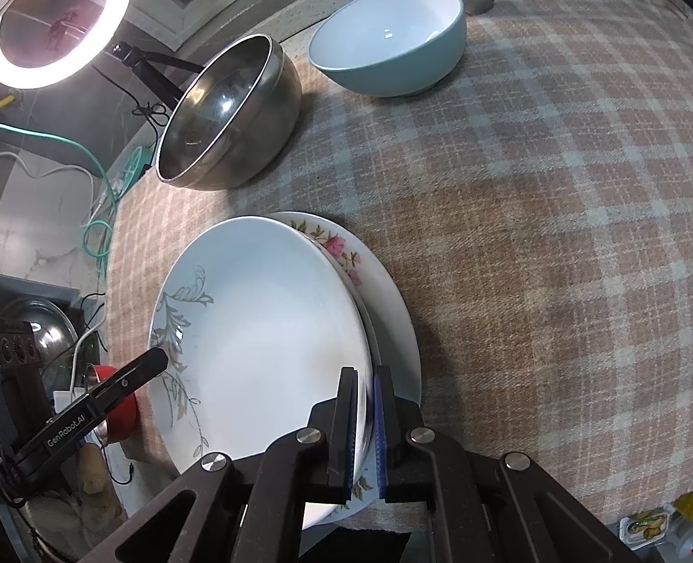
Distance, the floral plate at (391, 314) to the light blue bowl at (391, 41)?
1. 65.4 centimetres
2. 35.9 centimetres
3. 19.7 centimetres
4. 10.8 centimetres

3

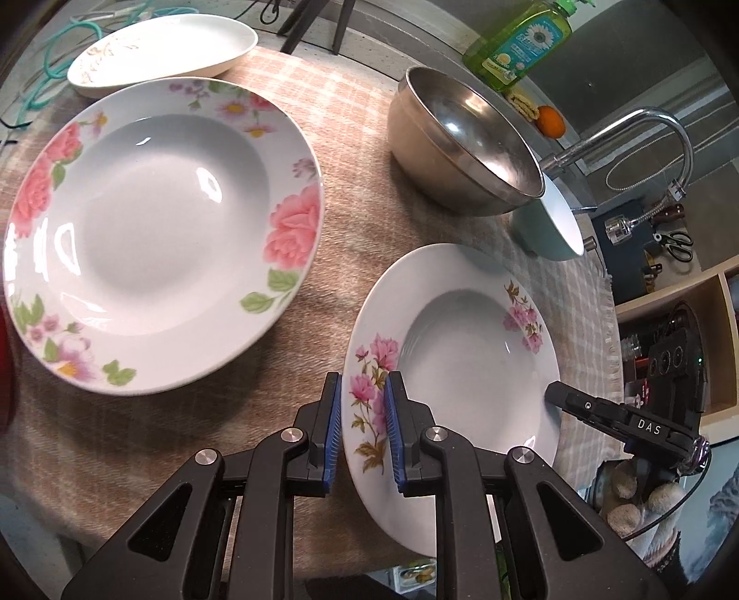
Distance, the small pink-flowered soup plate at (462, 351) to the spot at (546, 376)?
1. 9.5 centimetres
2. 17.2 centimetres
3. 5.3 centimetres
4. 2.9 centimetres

1

